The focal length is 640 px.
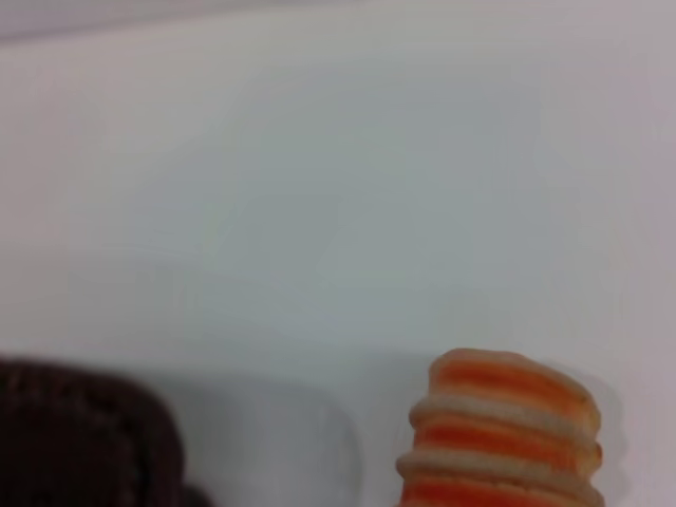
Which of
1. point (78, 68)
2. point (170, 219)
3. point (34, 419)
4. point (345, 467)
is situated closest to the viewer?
point (34, 419)

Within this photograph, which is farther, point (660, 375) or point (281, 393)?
point (281, 393)

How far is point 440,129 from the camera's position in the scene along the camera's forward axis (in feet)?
1.12

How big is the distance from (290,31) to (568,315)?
279 mm

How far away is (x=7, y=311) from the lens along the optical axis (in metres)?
0.38

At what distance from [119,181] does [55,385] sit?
9.04 inches

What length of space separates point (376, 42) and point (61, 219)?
0.751ft

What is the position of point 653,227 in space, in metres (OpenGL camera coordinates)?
(0.130, 0.012, -0.272)

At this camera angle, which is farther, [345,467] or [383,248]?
[383,248]

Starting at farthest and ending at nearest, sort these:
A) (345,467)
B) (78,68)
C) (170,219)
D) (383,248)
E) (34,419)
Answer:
(78,68), (170,219), (383,248), (345,467), (34,419)

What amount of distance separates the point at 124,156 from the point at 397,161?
0.638ft

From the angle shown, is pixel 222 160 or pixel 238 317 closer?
pixel 238 317

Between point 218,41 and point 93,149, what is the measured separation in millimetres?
116

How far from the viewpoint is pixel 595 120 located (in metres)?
0.31

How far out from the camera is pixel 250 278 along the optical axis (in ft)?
1.09

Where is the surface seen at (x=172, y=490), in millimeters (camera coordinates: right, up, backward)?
(-47, -64, -176)

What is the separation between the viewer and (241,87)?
423 millimetres

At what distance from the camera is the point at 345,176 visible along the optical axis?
34.8 centimetres

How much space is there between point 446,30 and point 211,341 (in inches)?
8.95

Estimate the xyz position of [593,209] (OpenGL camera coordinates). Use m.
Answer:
(0.110, 0.020, -0.286)

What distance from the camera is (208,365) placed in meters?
0.31

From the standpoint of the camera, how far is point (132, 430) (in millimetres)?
189

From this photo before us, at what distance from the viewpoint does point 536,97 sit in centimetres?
33.2
